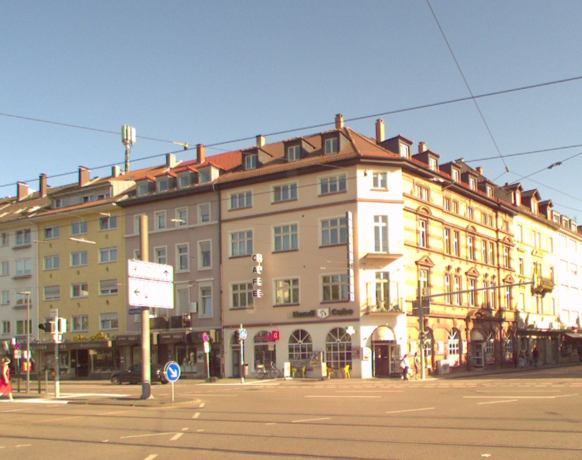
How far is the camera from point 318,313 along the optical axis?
34.8 meters

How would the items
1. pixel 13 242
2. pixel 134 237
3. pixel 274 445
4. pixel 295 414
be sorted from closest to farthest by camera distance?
pixel 274 445 < pixel 295 414 < pixel 134 237 < pixel 13 242

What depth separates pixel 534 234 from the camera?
165 ft

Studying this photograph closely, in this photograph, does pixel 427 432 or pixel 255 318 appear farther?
pixel 255 318

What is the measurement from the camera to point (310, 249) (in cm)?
3607

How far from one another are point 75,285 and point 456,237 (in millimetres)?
33082

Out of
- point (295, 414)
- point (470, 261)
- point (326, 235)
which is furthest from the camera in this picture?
point (470, 261)

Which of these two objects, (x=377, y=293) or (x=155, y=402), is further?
(x=377, y=293)

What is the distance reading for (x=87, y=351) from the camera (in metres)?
45.7

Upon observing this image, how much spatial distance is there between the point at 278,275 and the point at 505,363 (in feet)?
72.3

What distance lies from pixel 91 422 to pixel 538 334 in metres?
46.2

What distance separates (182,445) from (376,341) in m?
26.1

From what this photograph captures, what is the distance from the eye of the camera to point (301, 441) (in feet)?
26.6

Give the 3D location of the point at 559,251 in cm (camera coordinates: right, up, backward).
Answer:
(3044, -190, -5437)

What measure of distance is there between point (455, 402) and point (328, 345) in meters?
21.6

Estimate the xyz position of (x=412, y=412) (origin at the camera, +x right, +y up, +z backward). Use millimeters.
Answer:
(2833, -4168, -11173)

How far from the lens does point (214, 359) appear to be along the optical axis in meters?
39.8

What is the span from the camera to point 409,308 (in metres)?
33.8

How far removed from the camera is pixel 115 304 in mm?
45217

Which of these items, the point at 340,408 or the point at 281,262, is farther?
the point at 281,262

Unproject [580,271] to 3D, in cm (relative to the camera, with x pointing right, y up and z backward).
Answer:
(3465, -430, -5663)

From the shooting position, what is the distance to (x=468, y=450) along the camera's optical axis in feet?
21.4

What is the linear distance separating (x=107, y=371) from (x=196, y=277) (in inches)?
479
